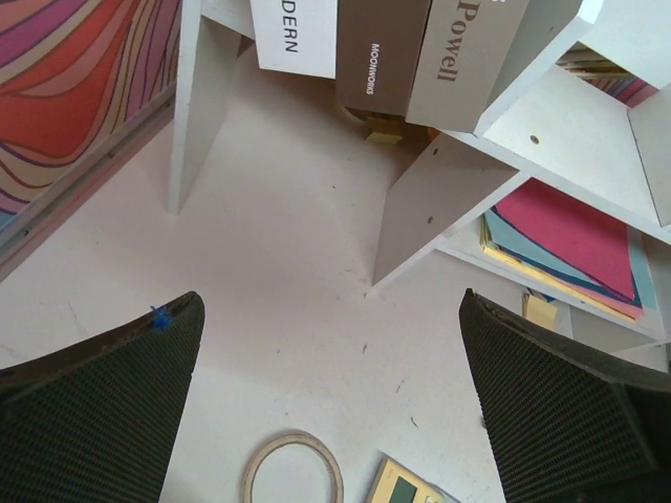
How far off is the spot at (550, 314) from whoever took this picture?
Around 22.7 in.
what is distance between the spot at (299, 116) and the spot at (555, 346)
Roughly 20.8 in in a straight line.
Say the depth of the spot at (334, 304).
18.3 in.
What distance is the spot at (651, 380) from the camera at?
2.7 in.
how far between the spot at (651, 380) and the spot at (550, 314)
Approximately 22.4 in.
